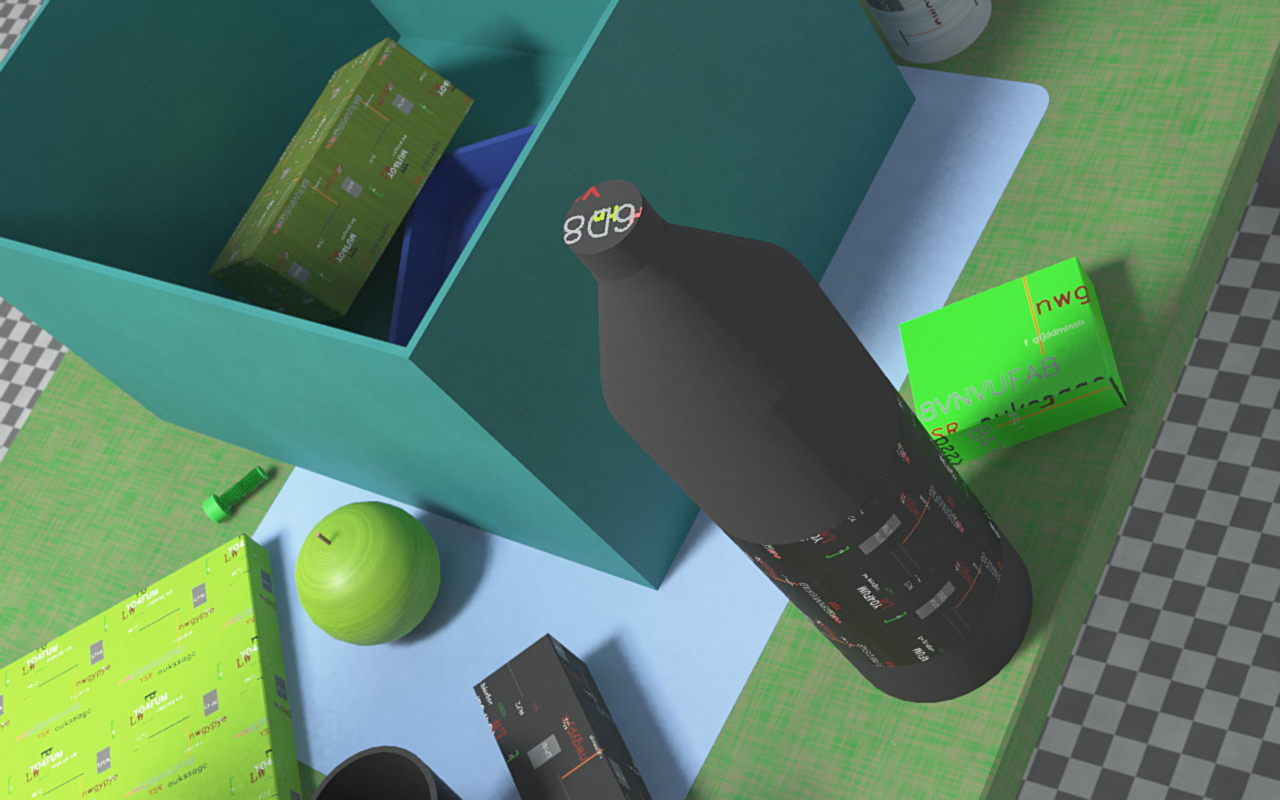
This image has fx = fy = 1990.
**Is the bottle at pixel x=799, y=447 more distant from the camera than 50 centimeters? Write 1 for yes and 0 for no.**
1

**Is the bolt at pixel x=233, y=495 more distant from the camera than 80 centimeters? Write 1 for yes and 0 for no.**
1

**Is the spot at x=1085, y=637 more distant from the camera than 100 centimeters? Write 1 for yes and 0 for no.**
1

